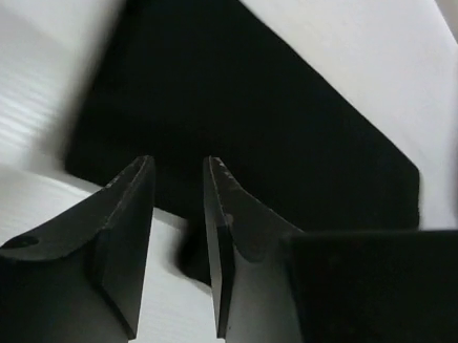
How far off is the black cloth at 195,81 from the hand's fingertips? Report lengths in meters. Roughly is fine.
0.12 meters
